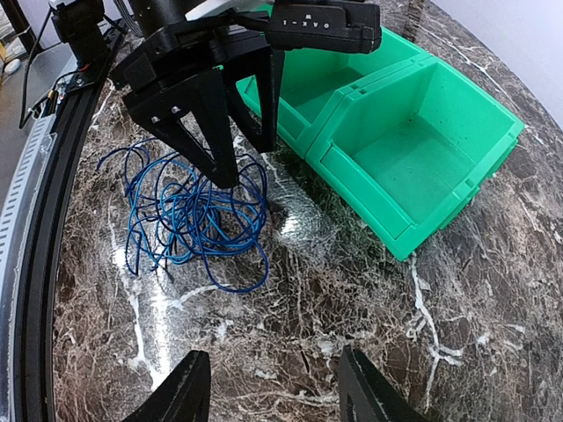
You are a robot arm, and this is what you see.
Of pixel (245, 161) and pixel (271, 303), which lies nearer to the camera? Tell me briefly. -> Pixel (271, 303) is closer to the camera.
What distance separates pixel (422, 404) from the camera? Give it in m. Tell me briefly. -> Approximately 0.176 meters.
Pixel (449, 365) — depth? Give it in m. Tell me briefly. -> It's roughly 0.188 meters from the lens.
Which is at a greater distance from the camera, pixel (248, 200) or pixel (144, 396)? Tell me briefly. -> Pixel (248, 200), by depth.
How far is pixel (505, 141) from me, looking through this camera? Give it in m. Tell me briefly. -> About 0.198 meters.
